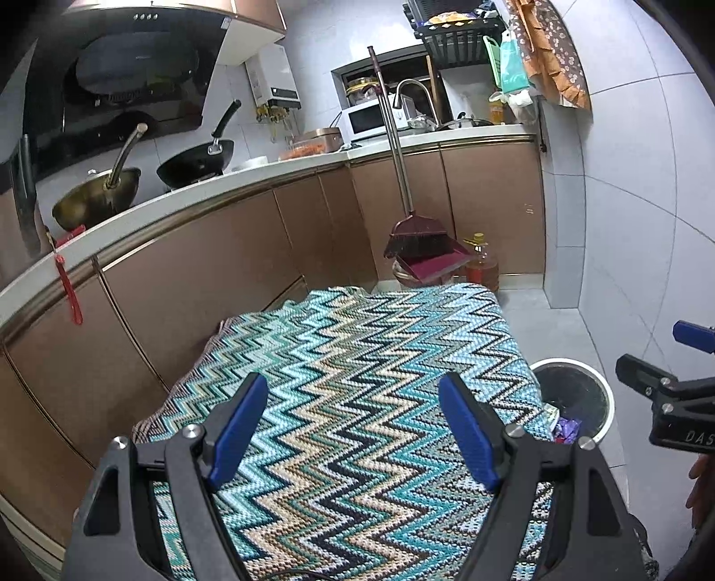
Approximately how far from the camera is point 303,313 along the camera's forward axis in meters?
0.534

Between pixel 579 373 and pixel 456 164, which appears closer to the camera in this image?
pixel 579 373

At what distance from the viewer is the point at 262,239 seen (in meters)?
0.744

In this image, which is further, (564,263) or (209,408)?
(564,263)

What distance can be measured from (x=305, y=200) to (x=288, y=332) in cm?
59.8

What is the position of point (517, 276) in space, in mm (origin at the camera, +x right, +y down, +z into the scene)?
(818, -120, 1198)

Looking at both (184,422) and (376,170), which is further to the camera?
(376,170)

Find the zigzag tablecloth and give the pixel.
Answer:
[357, 349]

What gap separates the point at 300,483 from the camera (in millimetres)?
232

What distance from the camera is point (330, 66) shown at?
4.570ft

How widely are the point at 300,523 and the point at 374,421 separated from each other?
14.0cm

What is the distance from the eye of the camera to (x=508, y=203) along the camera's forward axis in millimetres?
1038

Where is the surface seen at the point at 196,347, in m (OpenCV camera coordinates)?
(-0.358, 0.105, 0.543)

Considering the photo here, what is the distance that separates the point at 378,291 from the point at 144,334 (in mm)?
1235

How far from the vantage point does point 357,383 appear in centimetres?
34.6

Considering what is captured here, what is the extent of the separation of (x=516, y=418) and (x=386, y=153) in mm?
1215

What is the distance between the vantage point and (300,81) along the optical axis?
1.501 meters

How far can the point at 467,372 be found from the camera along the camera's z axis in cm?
30.9
